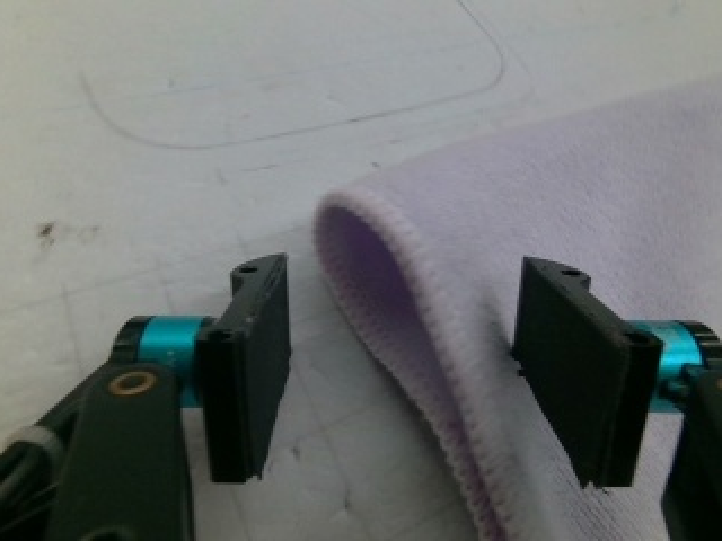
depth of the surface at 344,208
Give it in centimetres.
9.0 cm.

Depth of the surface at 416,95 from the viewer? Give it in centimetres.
16.2 cm.

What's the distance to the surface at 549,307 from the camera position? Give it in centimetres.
8.2 cm.

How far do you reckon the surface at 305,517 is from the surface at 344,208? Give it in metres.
0.058 m.

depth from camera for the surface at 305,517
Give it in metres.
0.091 m.

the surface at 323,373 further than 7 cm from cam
Yep.

